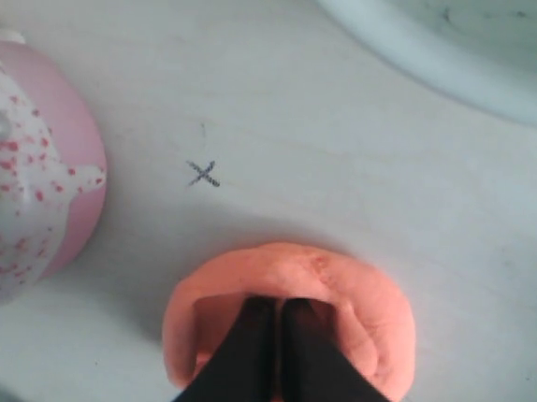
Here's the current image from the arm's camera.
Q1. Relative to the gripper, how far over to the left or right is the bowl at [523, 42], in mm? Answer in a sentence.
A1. The lateral offset of the bowl at [523, 42] from the gripper fingertips is 49 millimetres to the right.

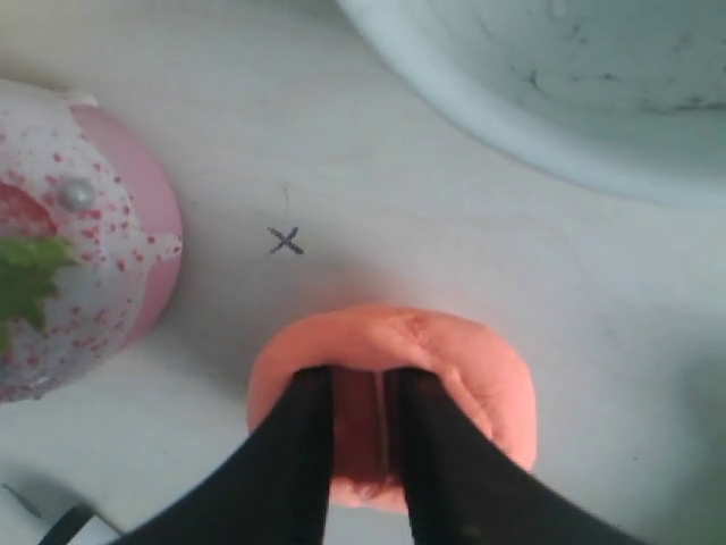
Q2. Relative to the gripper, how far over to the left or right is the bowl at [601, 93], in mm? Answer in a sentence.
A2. The lateral offset of the bowl at [601, 93] from the gripper fingertips is 48 millimetres to the right.

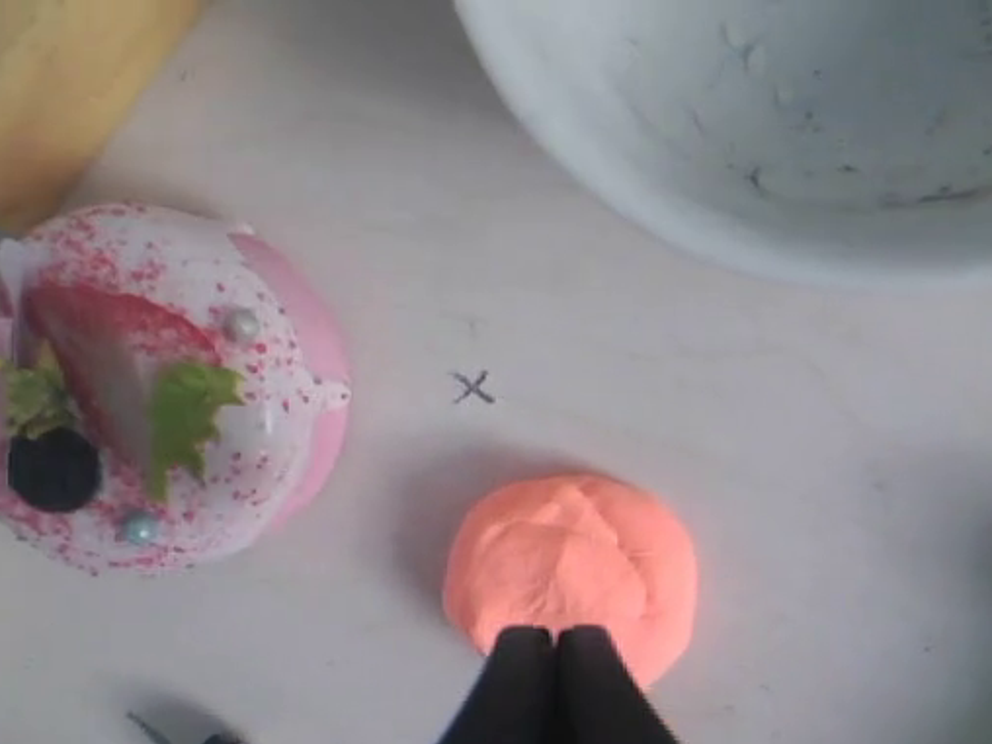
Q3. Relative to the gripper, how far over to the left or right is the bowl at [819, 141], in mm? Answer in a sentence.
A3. The lateral offset of the bowl at [819, 141] from the gripper fingertips is 47 millimetres to the right.

